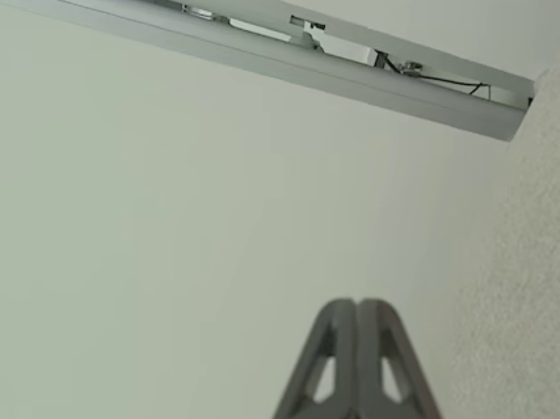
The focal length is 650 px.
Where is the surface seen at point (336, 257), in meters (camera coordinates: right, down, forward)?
(0.070, 0.057, 0.778)

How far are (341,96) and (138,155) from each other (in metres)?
0.231

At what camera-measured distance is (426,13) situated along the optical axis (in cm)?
63.3

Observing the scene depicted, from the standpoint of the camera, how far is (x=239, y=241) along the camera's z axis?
0.781 metres

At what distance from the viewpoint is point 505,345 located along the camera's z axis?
0.956 ft

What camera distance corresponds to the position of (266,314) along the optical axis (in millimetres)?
832

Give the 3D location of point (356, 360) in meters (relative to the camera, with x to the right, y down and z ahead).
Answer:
(0.010, 0.020, 0.084)

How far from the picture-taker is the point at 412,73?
67.3cm

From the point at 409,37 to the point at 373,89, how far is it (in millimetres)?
63

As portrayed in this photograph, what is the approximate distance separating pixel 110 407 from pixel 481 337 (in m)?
0.750

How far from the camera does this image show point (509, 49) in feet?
2.109

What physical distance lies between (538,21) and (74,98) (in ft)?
1.560

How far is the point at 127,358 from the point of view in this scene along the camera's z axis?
891 mm

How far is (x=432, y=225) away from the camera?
2.443 feet

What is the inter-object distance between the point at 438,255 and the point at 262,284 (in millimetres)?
221

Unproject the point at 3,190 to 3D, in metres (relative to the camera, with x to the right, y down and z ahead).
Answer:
(-0.308, -0.020, 0.773)

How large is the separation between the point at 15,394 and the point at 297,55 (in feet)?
2.088

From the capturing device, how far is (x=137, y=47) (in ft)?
2.216
